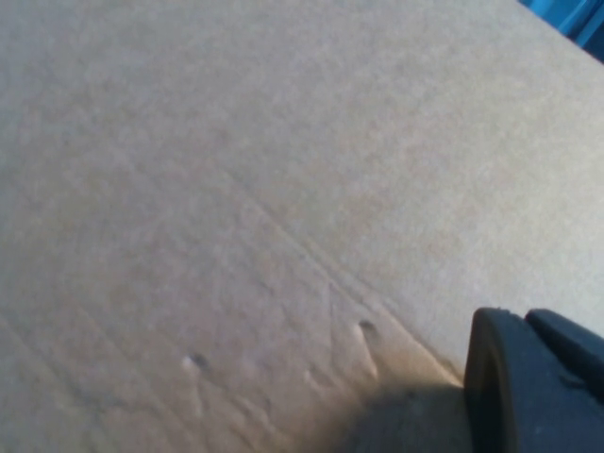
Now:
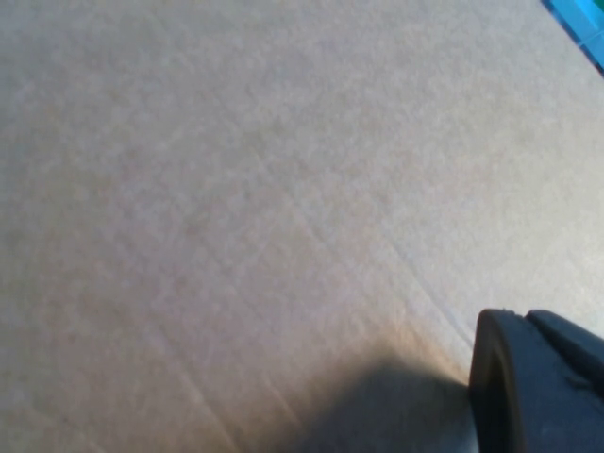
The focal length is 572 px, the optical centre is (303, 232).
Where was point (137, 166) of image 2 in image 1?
[135, 281]
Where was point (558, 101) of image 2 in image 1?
[541, 85]
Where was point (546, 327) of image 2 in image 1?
on the gripper
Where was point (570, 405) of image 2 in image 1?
on the gripper
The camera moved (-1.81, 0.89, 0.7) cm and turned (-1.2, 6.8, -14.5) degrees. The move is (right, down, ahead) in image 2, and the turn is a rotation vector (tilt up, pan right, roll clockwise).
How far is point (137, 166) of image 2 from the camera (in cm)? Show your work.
Same point in image 1: (135, 281)
Lens distortion: small
Without the rotation = (135, 281) rotated by (1.2, -6.8, 14.5) degrees = (53, 217)
Disparity in x = 53 − 137 = -84 px
Pixels from centre = 53 − 303 = -250 px
Depth = (focal length × move right − pixels from centre × move ahead) ÷ disparity = (572 × (-1.81) − (-250) × 0.7) ÷ (-84) = (-1035.32 − (-175)) ÷ (-84) = -860.32 ÷ (-84) = 10.2 cm
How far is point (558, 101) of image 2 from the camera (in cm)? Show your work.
Same point in image 1: (541, 85)
Lens distortion: small
Without the rotation = (541, 85) rotated by (1.2, -6.8, 14.5) degrees = (495, 133)
Disparity in x = 495 − 558 = -63 px
Pixels from centre = 495 − 303 = 192 px
Depth = (focal length × move right − pixels from centre × move ahead) ÷ disparity = (572 × (-1.81) − 192 × 0.7) ÷ (-63) = (-1035.32 − 134.4) ÷ (-63) = -1169.72 ÷ (-63) = 18.6 cm
